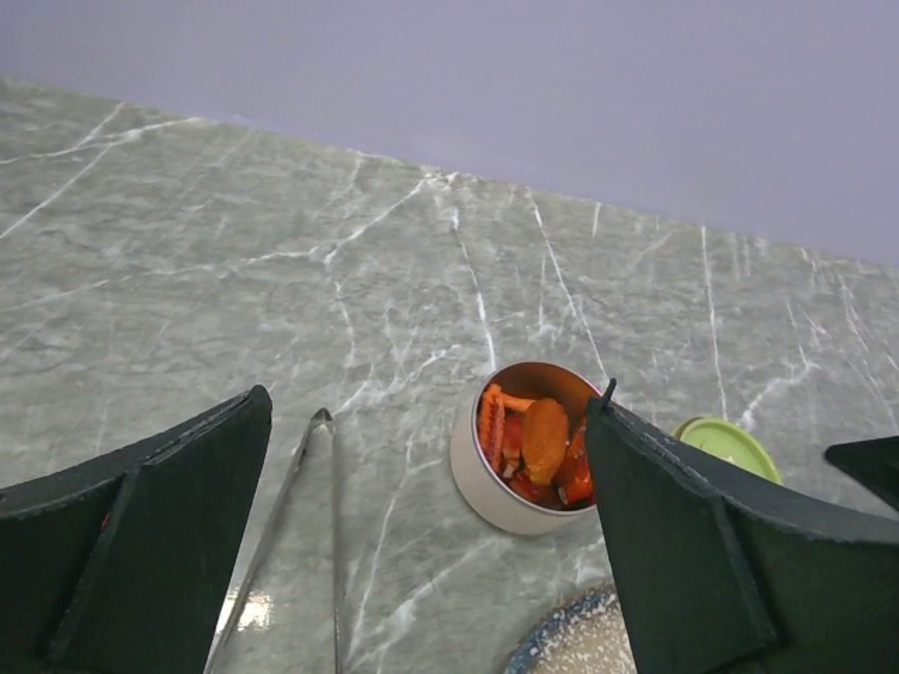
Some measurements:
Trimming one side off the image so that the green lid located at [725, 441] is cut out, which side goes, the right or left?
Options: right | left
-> right
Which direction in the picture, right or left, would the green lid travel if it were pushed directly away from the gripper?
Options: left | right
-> right
